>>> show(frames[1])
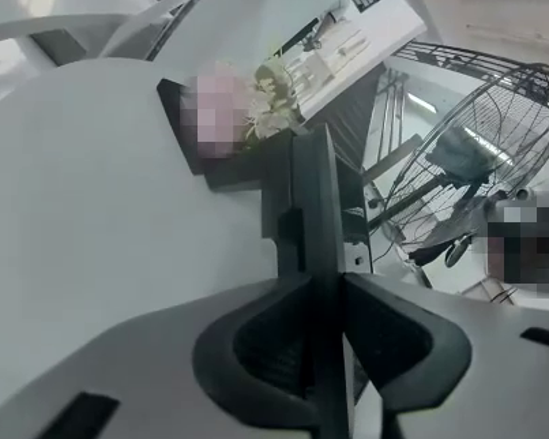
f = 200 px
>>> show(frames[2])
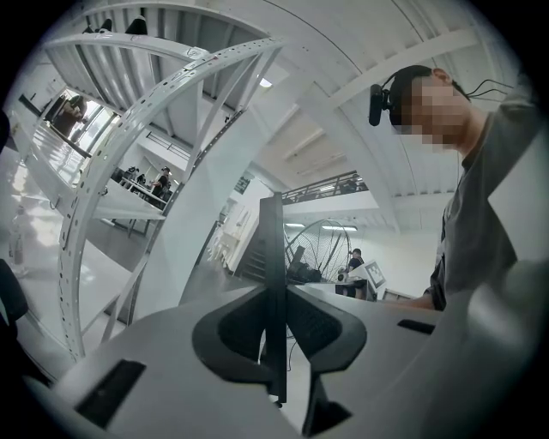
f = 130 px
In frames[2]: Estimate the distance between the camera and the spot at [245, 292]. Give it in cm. approximately 9.0 cm
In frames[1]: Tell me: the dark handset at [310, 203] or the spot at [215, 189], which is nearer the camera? the dark handset at [310, 203]
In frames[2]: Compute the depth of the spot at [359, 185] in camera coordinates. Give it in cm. approximately 283.6 cm
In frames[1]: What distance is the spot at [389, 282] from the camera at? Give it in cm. approximately 8.8 cm
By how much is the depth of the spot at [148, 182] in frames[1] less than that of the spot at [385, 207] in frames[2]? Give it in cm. 183.0 cm
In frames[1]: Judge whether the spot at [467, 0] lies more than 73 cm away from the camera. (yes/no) yes
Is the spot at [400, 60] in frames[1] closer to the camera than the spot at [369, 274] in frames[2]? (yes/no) no
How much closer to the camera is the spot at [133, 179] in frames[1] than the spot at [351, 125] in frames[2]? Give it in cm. 108.6 cm
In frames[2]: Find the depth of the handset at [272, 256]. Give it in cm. approximately 10.6 cm
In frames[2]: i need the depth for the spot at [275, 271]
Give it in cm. approximately 10.2 cm
